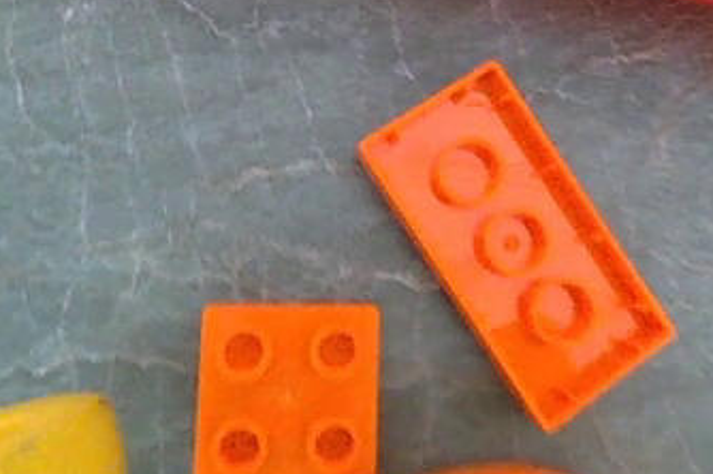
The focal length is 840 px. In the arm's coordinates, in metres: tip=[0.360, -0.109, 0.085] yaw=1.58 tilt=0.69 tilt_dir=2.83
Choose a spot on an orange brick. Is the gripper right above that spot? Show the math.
Orange brick: pixel (470, 171)
Where the gripper would land: (402, 375)
Offset right in the image ~ 0.011 m
Offset up in the image ~ 0.039 m
Image right, in the arm's axes = (cos(yaw), sin(yaw)) = (cos(1.58), sin(1.58)) = (-0.009, 1.000)
Image up, in the arm's axes = (-sin(yaw), cos(yaw)) = (-1.000, -0.009)
Move = offset right * image right + offset up * image up = 0.011 * (-0.009, 1.000) + 0.039 * (-1.000, -0.009) = (-0.039, 0.011) m
Goal = tip + move = (0.360, -0.109) + (-0.039, 0.011) = (0.321, -0.098) m
Distance to move = sqrt((-0.039)**2 + 0.011**2) = 0.041 m
Lined up (within 0.02 m)? 0.041 >= 0.02, so no
